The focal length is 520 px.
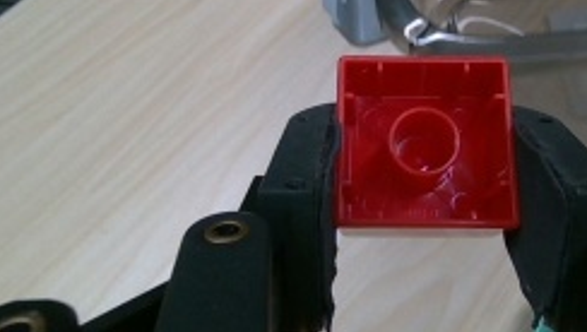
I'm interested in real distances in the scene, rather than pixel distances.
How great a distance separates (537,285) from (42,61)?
1.230 ft

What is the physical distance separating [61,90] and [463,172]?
325 millimetres

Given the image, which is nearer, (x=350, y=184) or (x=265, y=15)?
(x=350, y=184)

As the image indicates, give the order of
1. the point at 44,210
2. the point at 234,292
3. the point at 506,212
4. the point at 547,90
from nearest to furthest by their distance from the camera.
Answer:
1. the point at 234,292
2. the point at 506,212
3. the point at 547,90
4. the point at 44,210

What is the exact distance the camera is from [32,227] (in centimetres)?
32.5

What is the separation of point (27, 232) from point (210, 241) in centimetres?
28.9

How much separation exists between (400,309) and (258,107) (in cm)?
14.2

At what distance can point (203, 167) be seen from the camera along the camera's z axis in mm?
310

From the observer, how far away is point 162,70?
348mm

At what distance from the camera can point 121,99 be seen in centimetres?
34.6

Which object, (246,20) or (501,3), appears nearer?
(501,3)

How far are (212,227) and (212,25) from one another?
0.980ft

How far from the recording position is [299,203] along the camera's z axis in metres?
0.076

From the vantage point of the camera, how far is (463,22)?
0.301 metres

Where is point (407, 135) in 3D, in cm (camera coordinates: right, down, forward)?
(2.2, -0.6, 9.9)

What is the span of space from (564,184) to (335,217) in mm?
38

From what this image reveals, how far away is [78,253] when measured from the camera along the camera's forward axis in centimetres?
31.0

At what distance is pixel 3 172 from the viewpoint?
1.139 ft

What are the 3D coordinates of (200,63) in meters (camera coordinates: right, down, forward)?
(-0.058, -0.066, 0.342)

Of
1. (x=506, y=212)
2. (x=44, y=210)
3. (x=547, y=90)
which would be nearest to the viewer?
(x=506, y=212)

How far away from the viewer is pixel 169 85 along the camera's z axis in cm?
34.1

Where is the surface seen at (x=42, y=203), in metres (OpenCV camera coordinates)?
(-0.143, 0.020, 0.329)

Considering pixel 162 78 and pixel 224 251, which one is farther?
pixel 162 78
